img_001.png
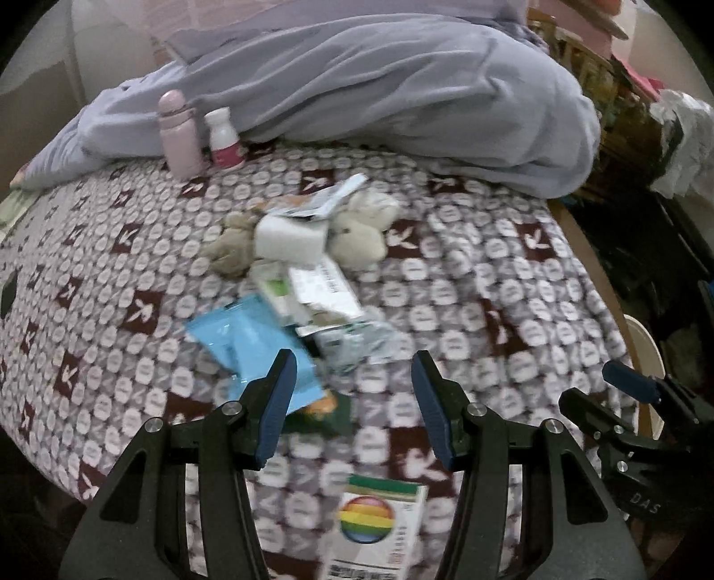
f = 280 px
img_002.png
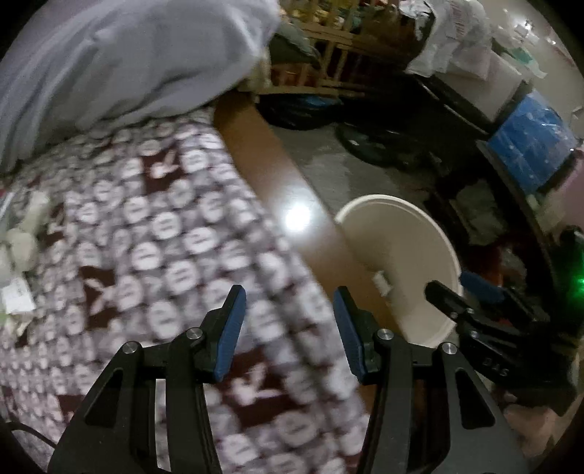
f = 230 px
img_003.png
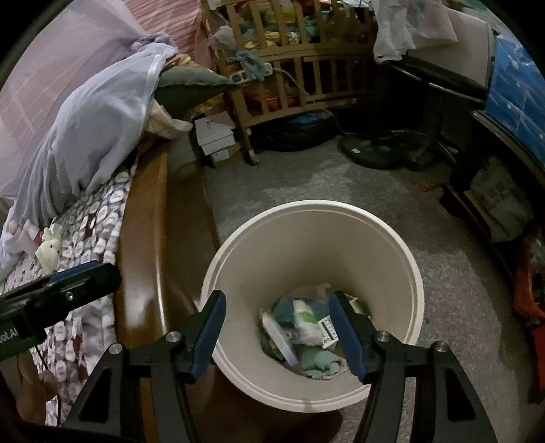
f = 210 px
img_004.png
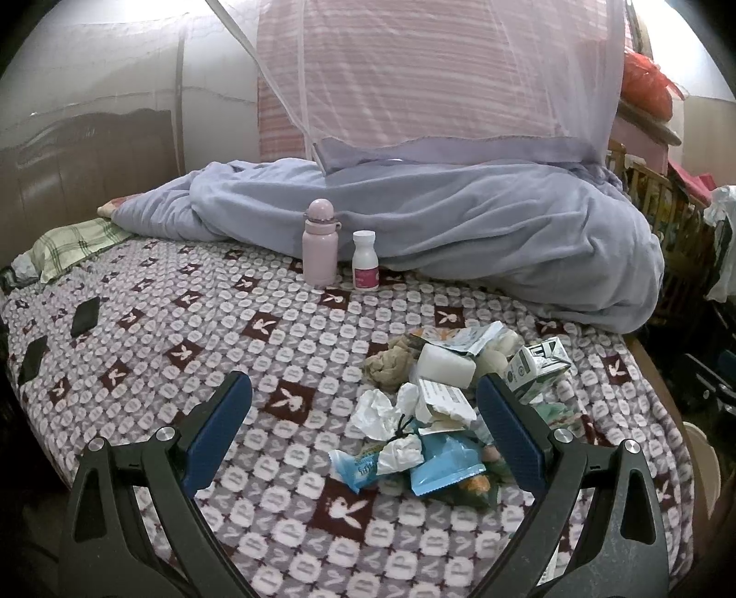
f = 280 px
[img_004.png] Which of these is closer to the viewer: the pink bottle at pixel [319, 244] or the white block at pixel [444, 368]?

white block

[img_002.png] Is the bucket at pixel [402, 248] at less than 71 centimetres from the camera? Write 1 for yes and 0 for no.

1

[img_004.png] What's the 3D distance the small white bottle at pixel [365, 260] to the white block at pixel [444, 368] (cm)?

28.5

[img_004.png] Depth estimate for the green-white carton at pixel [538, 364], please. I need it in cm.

21.4

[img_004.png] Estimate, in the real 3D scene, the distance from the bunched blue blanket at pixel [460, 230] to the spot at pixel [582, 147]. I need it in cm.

46.1

